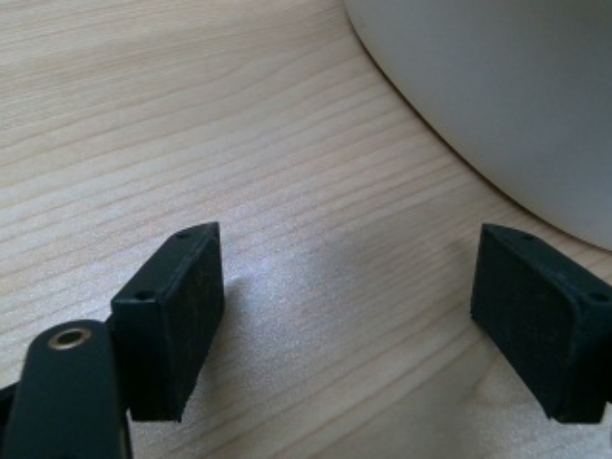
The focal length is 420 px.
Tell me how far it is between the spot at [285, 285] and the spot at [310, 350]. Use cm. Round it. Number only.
2
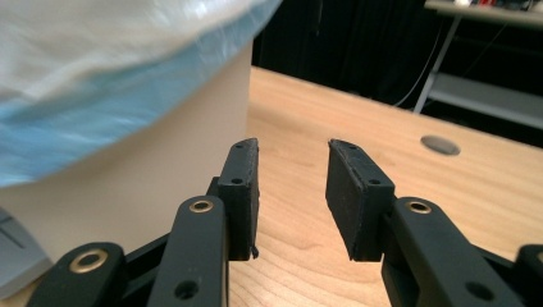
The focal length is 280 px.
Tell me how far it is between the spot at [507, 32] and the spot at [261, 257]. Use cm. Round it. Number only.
178
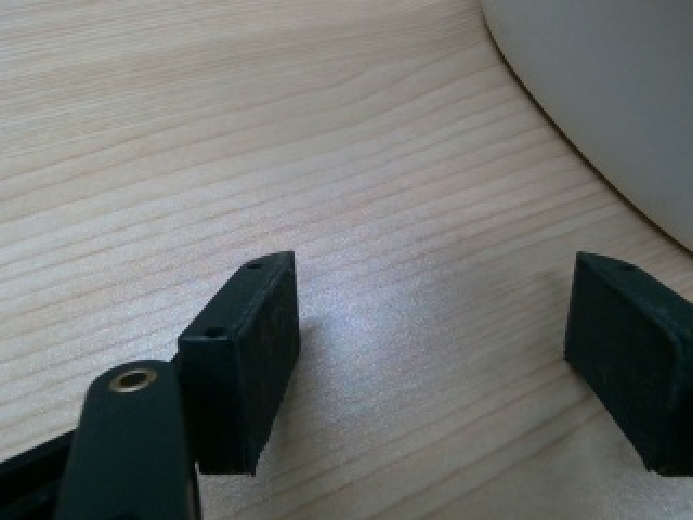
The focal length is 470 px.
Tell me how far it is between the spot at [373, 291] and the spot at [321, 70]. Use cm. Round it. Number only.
8
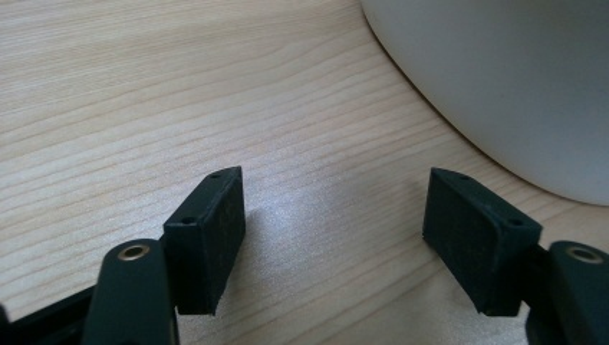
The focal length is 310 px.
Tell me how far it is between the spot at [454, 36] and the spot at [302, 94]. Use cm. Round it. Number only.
6
